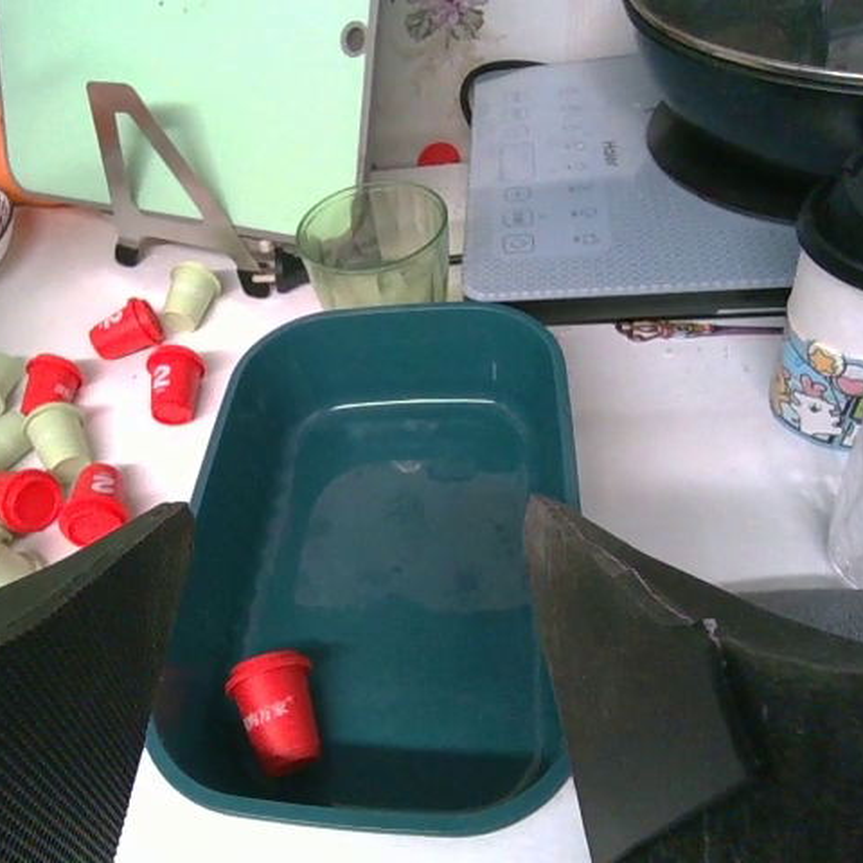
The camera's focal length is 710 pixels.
Relative to the end effector, the basket at (398, 432) falls on the right.
Along the tool axis, the basket at (398, 432) sits beyond the tool tip by 7 inches.
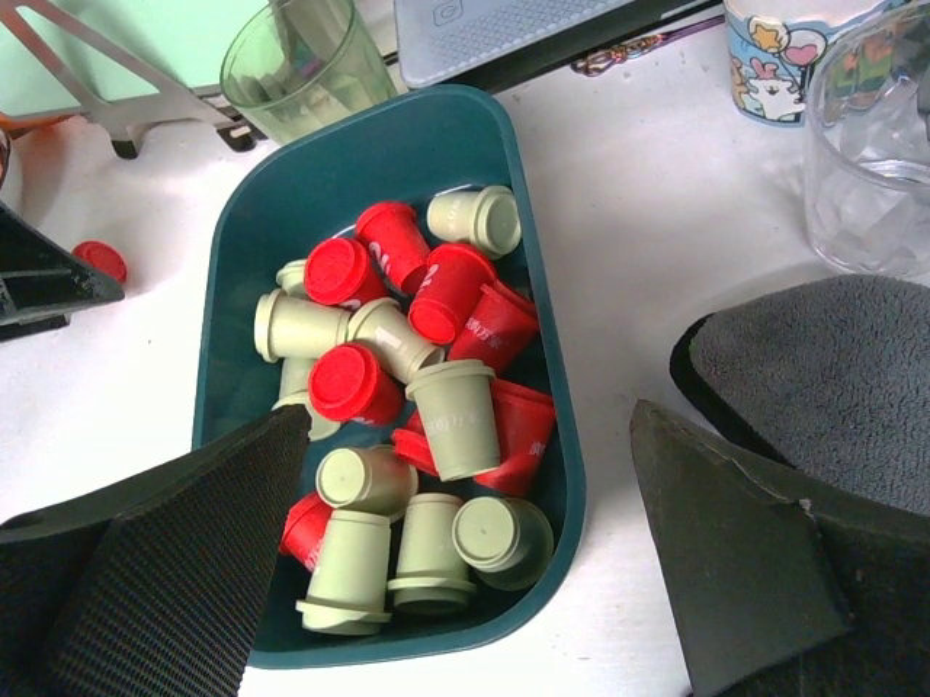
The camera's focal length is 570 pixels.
Relative to the end effector, the dark teal storage basket at (333, 160) falls on the left.
Along the tool axis, the dark teal storage basket at (333, 160) sits beyond the tool tip by 8 inches.
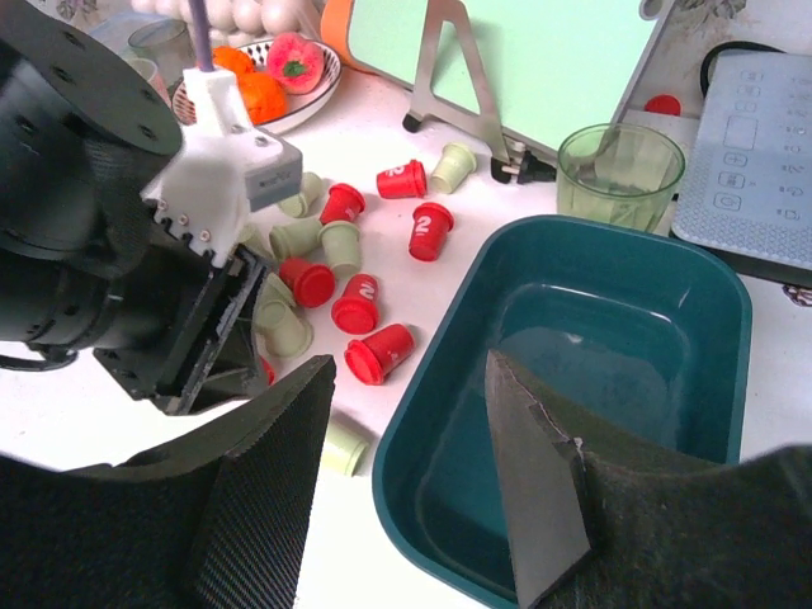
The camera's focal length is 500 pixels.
Relative to the end effector, the coffee capsules at (358, 302) falls on the left.
Along the tool axis, the coffee capsules at (358, 302) sit beyond the tool tip by 6 inches.
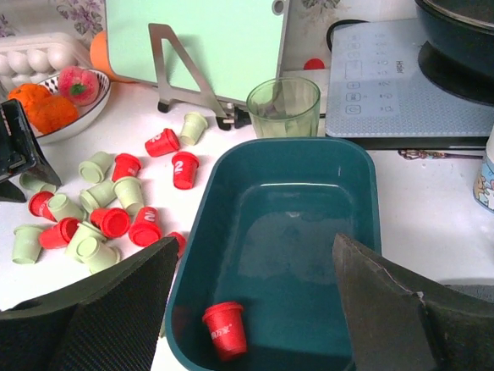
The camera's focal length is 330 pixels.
Relative to the end effector, the basket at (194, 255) falls on the left.
Along the tool axis, the basket sits beyond the tool tip by 3 inches.
